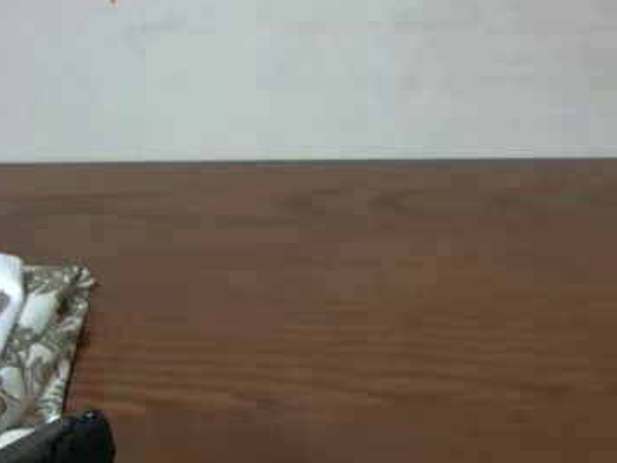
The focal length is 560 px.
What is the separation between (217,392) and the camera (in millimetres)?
333

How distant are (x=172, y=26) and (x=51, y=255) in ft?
0.802

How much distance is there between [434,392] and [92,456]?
0.856ft

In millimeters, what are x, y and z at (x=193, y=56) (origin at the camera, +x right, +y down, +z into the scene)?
(-111, -172, 571)

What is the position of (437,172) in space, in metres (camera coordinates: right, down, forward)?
(0.137, -0.062, 0.585)

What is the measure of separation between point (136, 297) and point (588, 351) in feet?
1.026

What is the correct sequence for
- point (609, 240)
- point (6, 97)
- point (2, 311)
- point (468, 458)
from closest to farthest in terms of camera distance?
1. point (468, 458)
2. point (2, 311)
3. point (609, 240)
4. point (6, 97)

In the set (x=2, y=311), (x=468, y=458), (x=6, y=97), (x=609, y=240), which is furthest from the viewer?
(x=6, y=97)

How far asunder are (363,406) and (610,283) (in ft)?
0.741

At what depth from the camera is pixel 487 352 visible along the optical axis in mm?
348

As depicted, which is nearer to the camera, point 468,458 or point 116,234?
point 468,458

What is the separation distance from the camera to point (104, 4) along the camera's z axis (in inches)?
21.73

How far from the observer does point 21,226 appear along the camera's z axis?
0.513 m

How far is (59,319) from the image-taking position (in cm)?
36.8

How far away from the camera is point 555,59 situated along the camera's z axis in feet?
1.824

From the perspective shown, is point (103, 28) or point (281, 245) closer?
point (281, 245)

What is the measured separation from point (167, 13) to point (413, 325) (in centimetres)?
38.2

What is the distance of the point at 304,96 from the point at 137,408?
0.364m

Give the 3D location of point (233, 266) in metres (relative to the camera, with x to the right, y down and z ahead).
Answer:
(-0.057, 0.027, 0.446)

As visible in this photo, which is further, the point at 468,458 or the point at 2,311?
the point at 2,311

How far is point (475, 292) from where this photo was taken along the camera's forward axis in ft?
1.322

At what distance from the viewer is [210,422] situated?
1.032ft

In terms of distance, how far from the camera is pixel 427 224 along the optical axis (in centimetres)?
49.1
